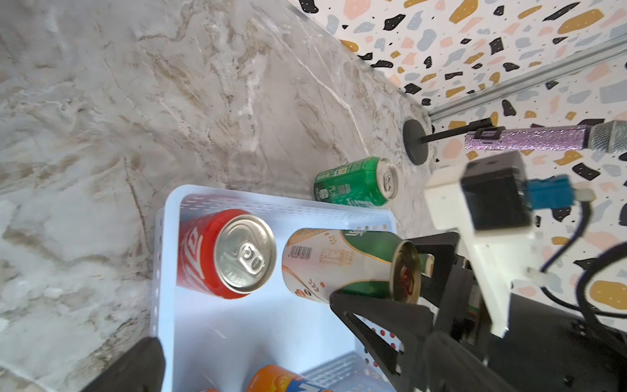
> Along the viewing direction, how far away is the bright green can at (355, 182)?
Around 14.5in.
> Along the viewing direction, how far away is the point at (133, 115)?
Around 10.0in.
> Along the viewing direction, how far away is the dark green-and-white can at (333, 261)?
Around 8.8in.
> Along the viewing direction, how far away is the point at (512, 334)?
Around 6.7in.
